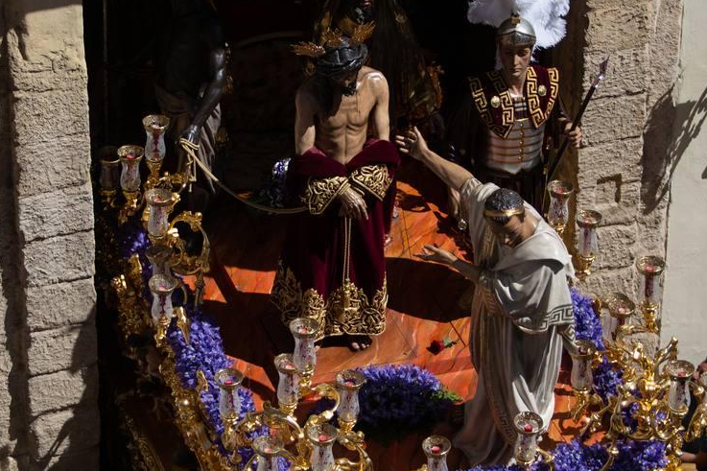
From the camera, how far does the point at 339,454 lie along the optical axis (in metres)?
12.3

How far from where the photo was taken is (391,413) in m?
12.5

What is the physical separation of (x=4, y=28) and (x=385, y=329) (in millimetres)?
3195

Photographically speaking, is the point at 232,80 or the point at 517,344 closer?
the point at 517,344

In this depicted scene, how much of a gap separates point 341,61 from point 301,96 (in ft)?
1.21

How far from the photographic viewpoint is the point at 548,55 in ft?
44.5

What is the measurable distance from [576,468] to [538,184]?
9.15 feet

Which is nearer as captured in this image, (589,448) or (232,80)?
(589,448)

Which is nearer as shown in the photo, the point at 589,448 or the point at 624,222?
the point at 589,448

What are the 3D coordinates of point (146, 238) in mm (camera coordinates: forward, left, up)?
(12830, 1312, -18)

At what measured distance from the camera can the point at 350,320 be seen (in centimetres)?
1297

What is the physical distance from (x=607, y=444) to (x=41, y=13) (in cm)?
412

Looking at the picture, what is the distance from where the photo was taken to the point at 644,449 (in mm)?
11417

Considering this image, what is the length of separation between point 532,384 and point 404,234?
2650 millimetres

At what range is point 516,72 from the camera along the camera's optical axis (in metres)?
12.7

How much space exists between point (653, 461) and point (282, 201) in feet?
10.2

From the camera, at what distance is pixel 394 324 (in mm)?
13327

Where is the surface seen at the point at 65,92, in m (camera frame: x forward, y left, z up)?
(12.14, 1.73, 0.86)

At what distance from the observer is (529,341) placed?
11555 millimetres

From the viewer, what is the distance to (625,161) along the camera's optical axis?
13647 mm

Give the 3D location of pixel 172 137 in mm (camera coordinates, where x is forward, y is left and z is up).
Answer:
(13531, 1210, 653)
